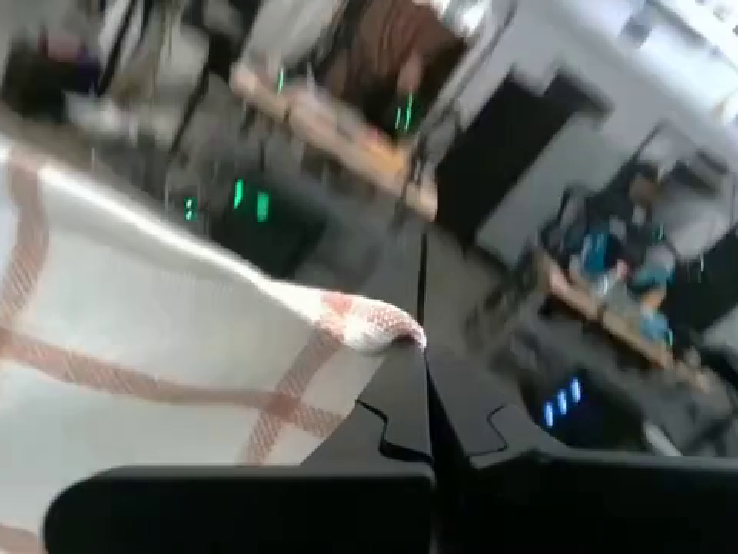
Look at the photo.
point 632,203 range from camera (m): 3.6
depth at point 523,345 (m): 3.4
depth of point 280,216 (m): 2.6
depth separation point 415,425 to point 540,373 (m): 3.4
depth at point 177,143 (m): 3.2
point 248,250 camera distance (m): 2.7
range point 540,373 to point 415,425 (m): 3.7
